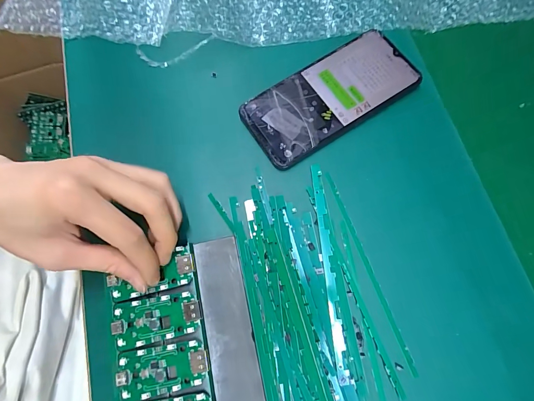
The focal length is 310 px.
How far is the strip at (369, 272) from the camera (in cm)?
25.0
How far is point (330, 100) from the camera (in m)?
0.276
